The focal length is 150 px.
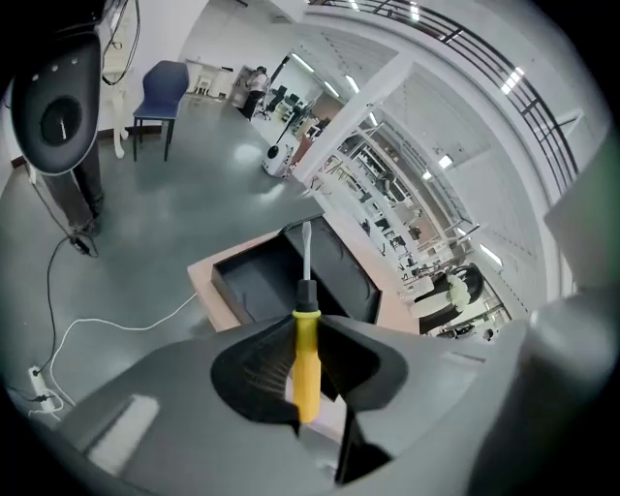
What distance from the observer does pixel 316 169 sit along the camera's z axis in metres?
2.098

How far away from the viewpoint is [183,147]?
1.175m

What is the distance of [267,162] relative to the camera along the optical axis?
5.684 ft
